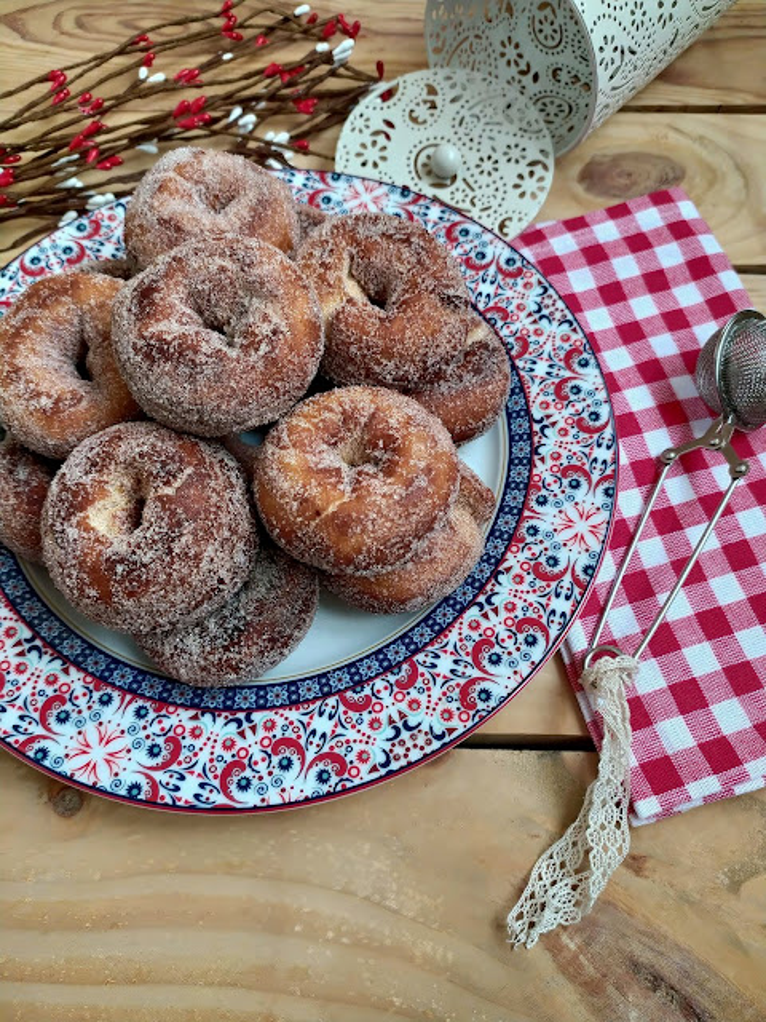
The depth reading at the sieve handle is 507 millimetres.
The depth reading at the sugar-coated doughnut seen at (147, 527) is 411 millimetres.
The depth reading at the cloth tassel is 442 millimetres.
